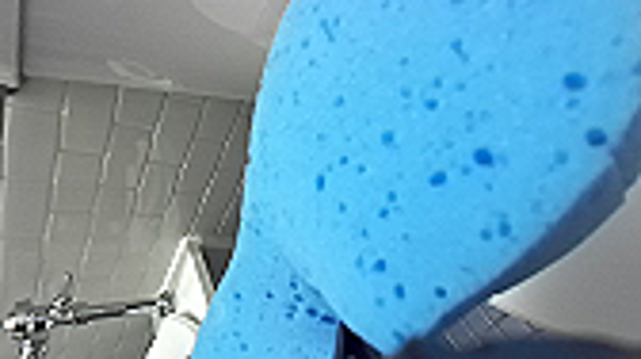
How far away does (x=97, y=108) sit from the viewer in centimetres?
63.6

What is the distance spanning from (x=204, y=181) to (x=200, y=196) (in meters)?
0.05

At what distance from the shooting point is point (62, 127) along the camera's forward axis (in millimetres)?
633

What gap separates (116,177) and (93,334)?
2.054ft

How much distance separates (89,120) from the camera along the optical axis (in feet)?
2.11

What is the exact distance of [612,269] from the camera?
0.18 metres

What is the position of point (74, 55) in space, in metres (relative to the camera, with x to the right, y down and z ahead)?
(-0.329, -0.177, 0.460)

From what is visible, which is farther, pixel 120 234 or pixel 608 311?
pixel 120 234

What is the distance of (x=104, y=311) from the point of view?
85.2 cm

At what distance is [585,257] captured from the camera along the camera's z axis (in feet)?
0.62

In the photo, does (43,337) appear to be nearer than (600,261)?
No

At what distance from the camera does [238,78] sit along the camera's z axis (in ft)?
1.73

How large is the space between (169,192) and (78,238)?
0.787 ft

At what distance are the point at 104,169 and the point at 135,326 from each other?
0.65 m

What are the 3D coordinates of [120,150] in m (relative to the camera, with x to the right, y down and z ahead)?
(-0.407, -0.067, 0.706)

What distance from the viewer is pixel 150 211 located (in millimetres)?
838

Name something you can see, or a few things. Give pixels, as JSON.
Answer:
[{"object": "sponge", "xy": [429, 162]}]

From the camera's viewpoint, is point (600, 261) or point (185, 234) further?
point (185, 234)
